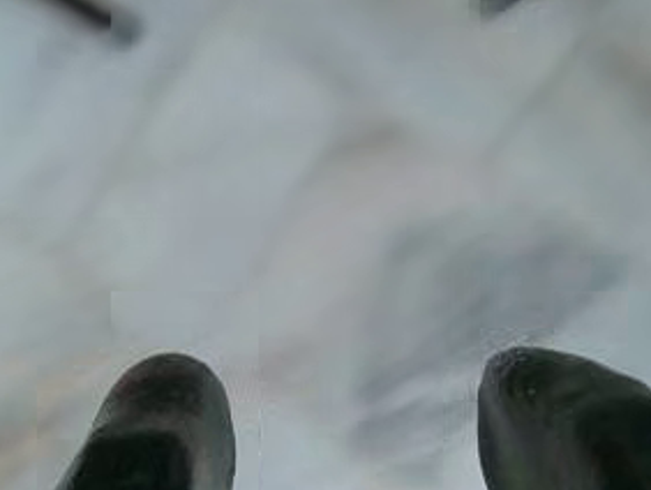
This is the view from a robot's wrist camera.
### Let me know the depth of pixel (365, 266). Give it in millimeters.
Roughly 777 millimeters from the viewpoint.

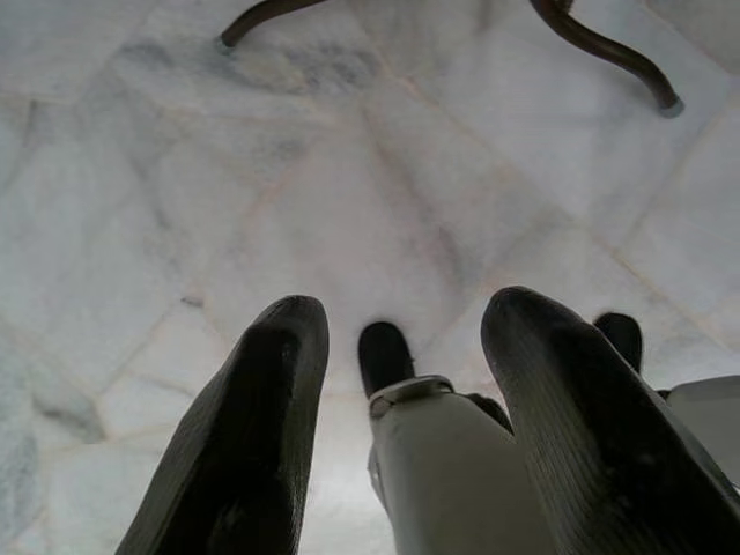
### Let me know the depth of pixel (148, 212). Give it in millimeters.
Roughly 691 millimeters from the viewpoint.

